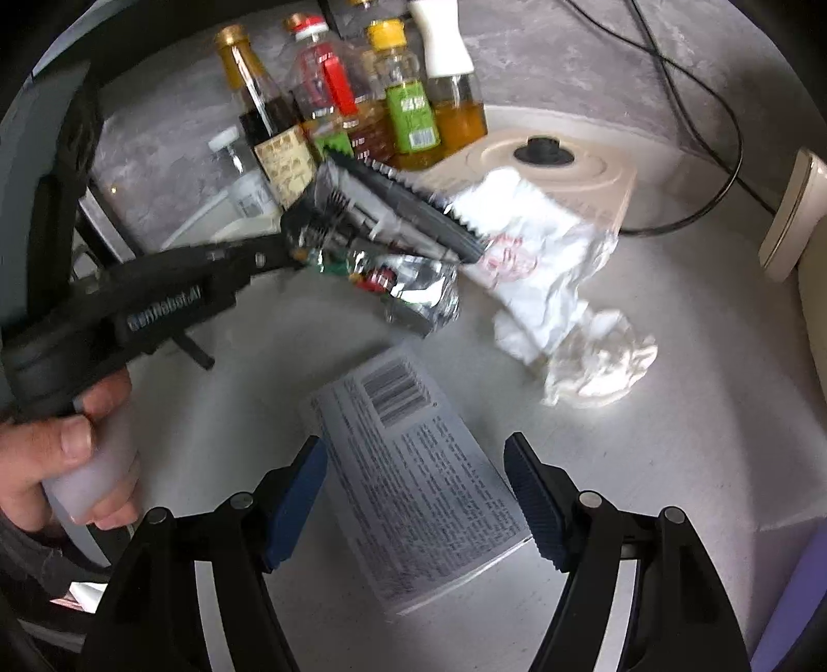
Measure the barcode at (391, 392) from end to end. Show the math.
Real size ≈ 2.6 cm
Opposite edges: (372, 404), (416, 378)
Size in the image = √((416 - 372)² + (404 - 378)²) = 51 px
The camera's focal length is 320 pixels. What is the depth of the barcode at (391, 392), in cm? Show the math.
Distance from the camera = focal length × real size / size in the image = 320 × 2.6 / 51 = 16.3 cm
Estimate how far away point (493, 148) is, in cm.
25.9
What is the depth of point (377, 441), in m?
0.148
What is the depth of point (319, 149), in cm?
27.6
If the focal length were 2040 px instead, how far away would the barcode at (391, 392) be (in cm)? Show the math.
Distance from the camera = focal length × real size / size in the image = 2040 × 2.6 / 51 = 104.0 cm
